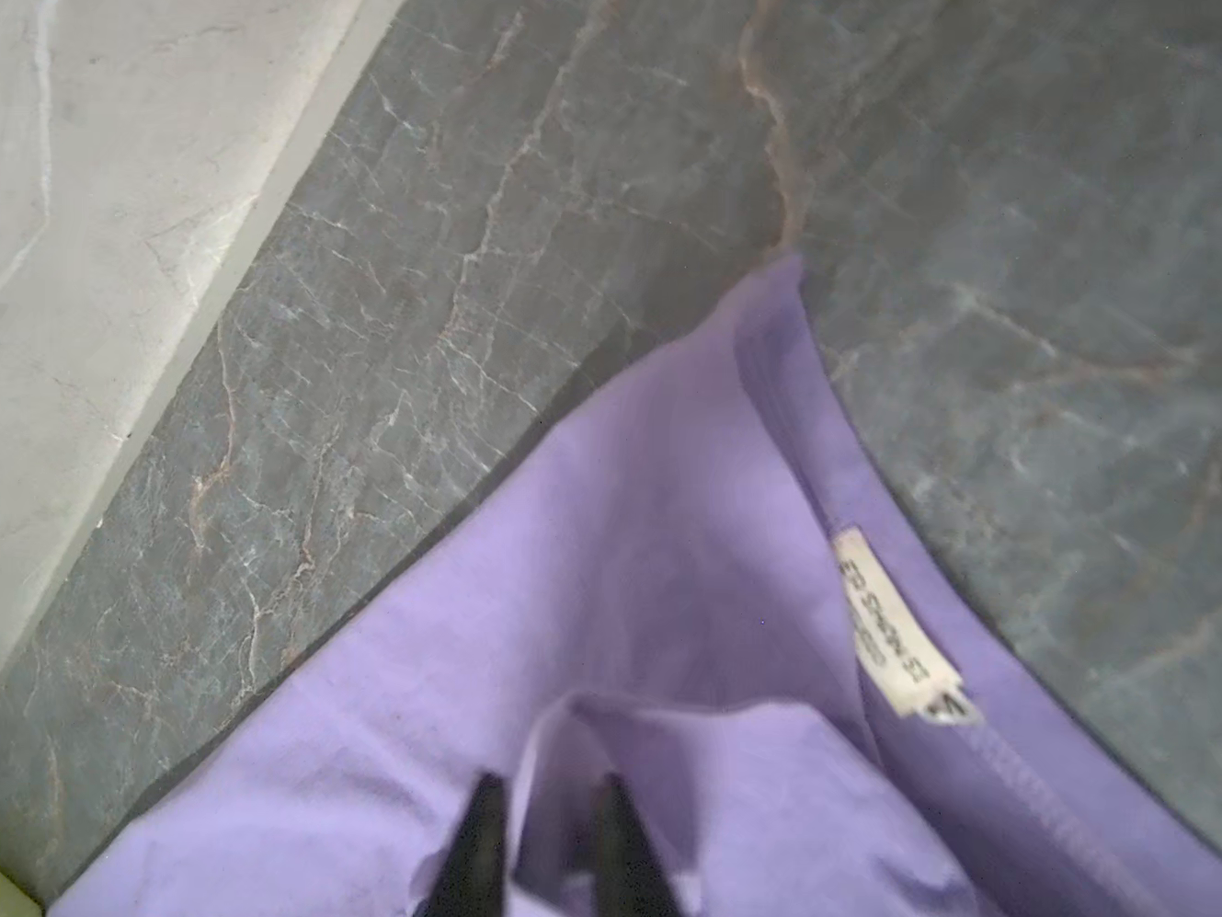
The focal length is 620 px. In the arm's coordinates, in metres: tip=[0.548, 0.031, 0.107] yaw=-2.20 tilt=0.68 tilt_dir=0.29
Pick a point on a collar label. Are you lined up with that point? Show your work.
Collar label: at (885, 624)
Where the gripper would land if lowered straight down: (720, 622)
Gap right in the image ≈ 0.041 m
Gap up in the image ≈ 0.007 m
Image right, in the arm's axes = (cos(yaw), sin(yaw)) = (cos(-2.20), sin(-2.20)) = (-0.589, -0.808)
Image up, in the arm's axes = (-sin(yaw), cos(yaw)) = (0.808, -0.589)
Move = gap right × image right + gap up × image up = 0.041 × (-0.589, -0.808) + 0.007 × (0.808, -0.589) = (-0.018, -0.037) m
New position = tip + move = (0.548, 0.031) + (-0.018, -0.037) = (0.530, -0.006) m
Length of the move = √((-0.018)² + (-0.037)²) = 0.041 m
Lined up (within 0.02 m)? 0.041 ≥ 0.02, so no
